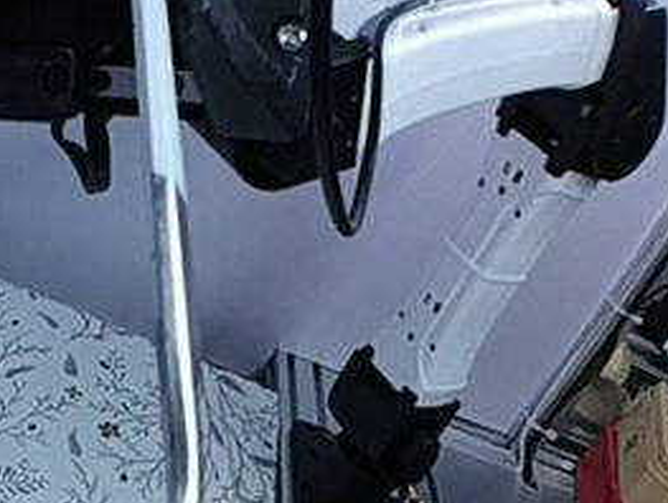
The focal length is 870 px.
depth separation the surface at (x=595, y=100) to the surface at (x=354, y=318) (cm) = 39.5
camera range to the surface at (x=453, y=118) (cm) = 79.6
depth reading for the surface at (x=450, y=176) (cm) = 81.9
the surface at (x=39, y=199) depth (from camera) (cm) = 76.0
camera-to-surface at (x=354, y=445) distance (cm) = 63.7
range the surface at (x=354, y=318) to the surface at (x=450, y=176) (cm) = 17.6
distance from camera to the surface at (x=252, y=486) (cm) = 66.6
